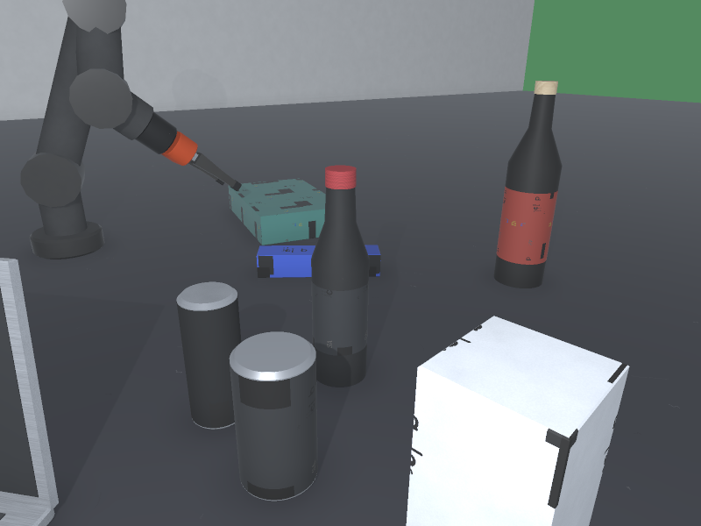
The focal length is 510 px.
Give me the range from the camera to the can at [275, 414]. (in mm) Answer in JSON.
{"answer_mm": 377}

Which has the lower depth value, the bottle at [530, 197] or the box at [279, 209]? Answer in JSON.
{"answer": "bottle"}

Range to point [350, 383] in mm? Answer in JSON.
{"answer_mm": 556}

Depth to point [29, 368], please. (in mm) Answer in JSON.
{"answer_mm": 358}

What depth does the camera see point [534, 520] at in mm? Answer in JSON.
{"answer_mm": 214}

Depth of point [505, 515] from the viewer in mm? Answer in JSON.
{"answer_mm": 225}

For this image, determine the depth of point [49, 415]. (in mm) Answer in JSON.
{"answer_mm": 507}

